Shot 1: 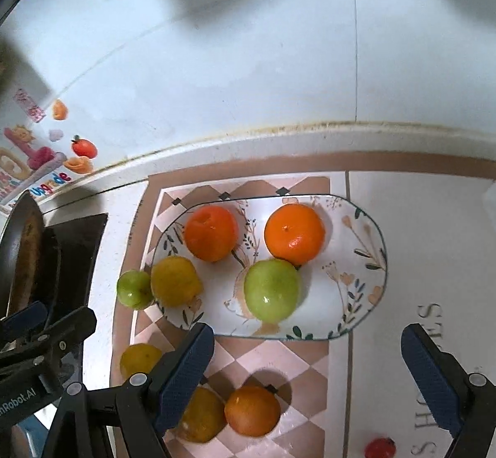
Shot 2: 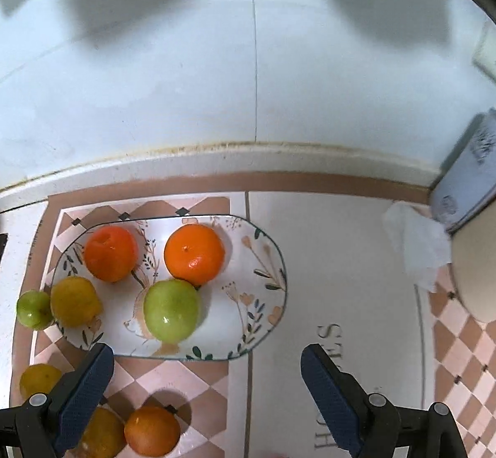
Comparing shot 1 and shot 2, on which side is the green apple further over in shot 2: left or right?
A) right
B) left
B) left
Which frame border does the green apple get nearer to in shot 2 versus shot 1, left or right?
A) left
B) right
A) left
